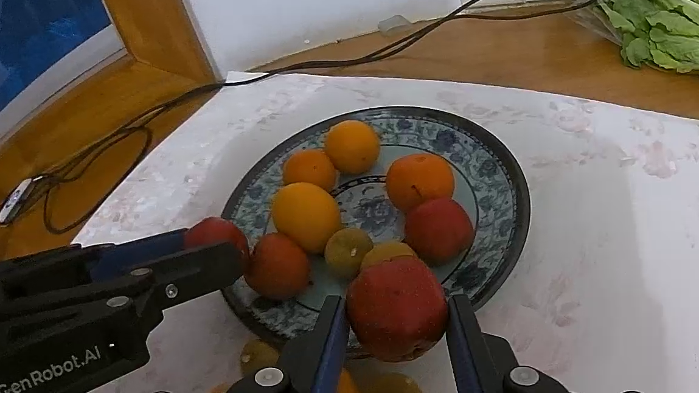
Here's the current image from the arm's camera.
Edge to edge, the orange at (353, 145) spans 3.1 cm.
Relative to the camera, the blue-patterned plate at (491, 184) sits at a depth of 20.4 cm.
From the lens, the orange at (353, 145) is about 21.6 cm away.
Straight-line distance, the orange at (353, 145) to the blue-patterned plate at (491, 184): 8.2 cm.
